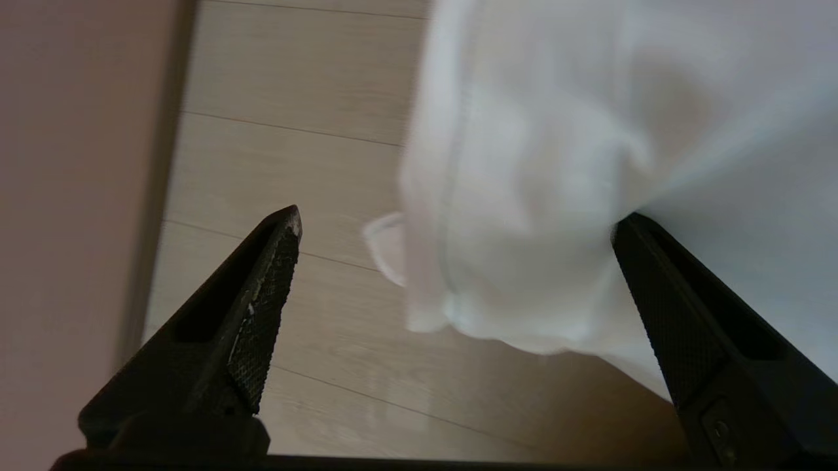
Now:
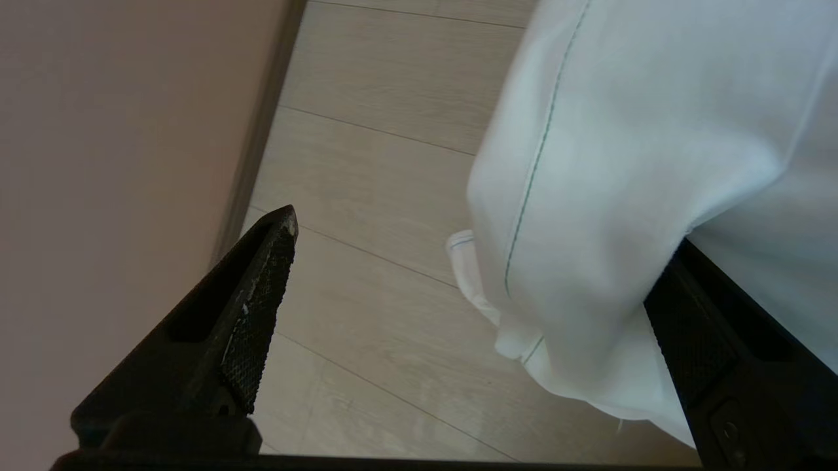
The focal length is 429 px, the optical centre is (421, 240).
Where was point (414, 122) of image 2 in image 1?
[329, 117]
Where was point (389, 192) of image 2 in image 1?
[312, 189]
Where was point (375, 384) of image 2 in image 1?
[323, 381]
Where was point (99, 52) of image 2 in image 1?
out of view
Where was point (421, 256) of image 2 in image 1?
[352, 248]
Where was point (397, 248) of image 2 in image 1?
[327, 244]
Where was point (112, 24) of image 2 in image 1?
out of view
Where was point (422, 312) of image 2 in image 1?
[360, 302]
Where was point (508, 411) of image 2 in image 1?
[453, 383]
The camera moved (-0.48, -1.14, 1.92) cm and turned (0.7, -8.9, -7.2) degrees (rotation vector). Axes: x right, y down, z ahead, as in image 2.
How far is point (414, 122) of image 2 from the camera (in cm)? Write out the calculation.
Same point in image 1: (329, 117)
Lens distortion: small
Corrected for the turn = (329, 117) rotated by (-0.7, 8.9, 7.2) degrees = (412, 119)
Shift in y = 119 - 122 = -3 px, too small to triangulate
Estimated depth: about 66.3 cm
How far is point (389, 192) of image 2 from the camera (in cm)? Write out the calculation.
Same point in image 1: (312, 189)
Lens distortion: small
Corrected for the turn = (312, 189) rotated by (-0.7, 8.9, 7.2) degrees = (387, 187)
Shift in y = 187 - 192 = -5 px, too small to triangulate
Estimated depth: about 67.5 cm
